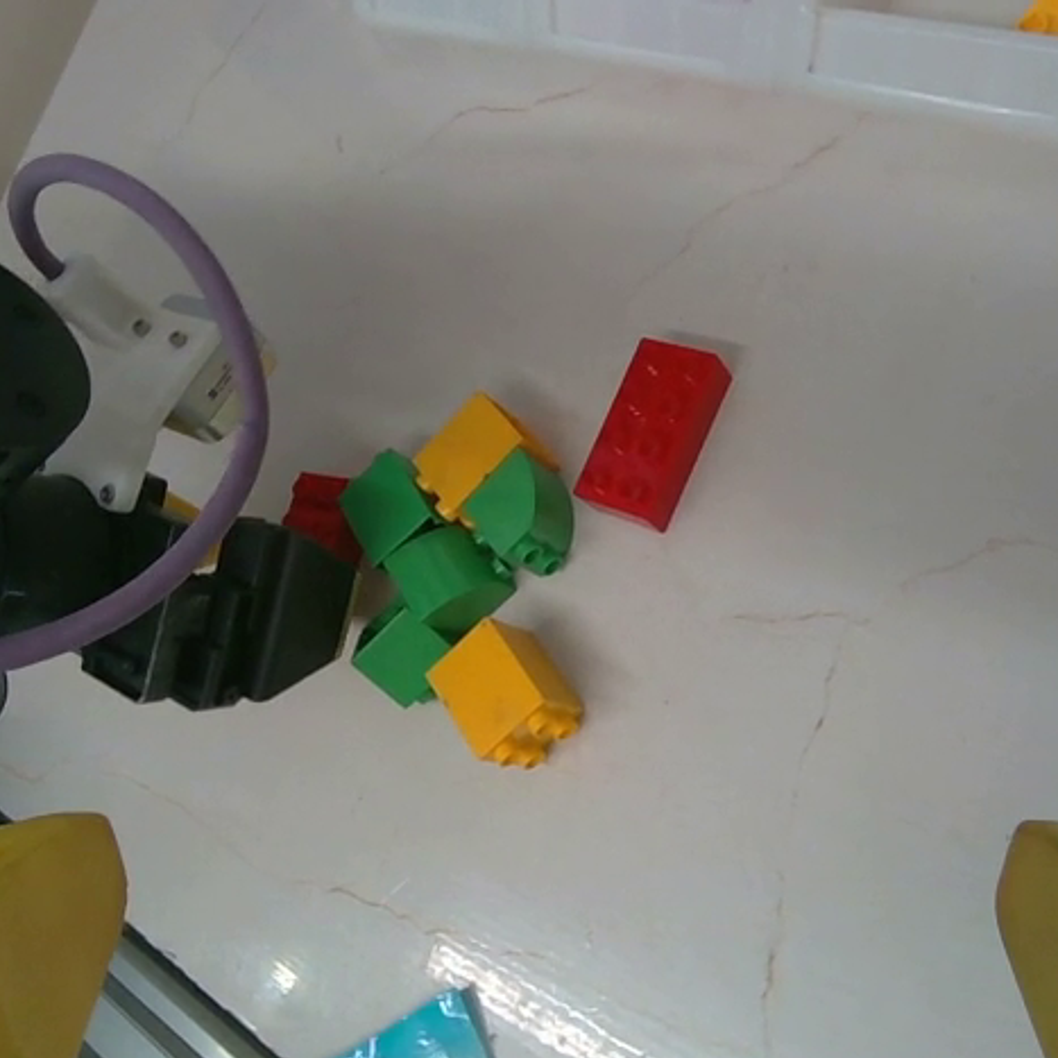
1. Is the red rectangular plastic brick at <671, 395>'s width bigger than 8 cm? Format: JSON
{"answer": false}
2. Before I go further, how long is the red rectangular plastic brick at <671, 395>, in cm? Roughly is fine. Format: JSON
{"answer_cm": 6}
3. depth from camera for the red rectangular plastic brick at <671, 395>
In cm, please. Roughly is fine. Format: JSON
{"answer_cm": 31}
